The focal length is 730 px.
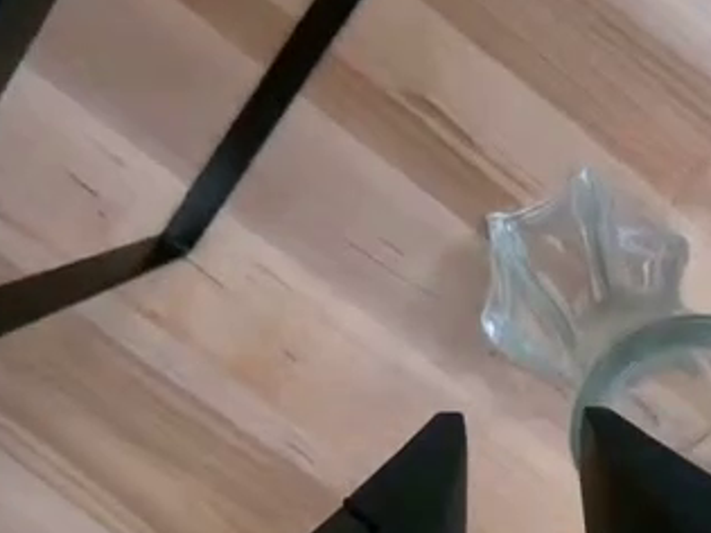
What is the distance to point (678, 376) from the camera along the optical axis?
23.0 cm

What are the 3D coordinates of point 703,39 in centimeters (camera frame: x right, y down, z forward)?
(10.4, -6.8, 21.1)

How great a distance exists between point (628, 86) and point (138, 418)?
0.195m

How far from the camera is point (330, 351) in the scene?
246 mm

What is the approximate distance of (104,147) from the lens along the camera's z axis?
9.61 inches

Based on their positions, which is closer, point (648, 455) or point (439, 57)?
point (648, 455)

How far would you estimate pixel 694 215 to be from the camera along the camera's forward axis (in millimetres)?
220

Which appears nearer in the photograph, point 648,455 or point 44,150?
point 648,455

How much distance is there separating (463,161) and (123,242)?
0.371ft

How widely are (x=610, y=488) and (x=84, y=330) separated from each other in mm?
212

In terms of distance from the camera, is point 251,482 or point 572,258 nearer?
point 572,258

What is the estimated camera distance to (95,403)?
26.1cm

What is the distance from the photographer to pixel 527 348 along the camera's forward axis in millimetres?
236

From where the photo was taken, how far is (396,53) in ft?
0.738

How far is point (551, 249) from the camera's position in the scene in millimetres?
228

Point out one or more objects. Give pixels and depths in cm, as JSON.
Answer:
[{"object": "shelf leg", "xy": [271, 102], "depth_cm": 23.3}]

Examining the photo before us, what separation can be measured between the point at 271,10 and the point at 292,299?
8.9 centimetres

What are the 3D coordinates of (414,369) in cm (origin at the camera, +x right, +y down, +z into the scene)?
(2.0, 3.5, 24.3)
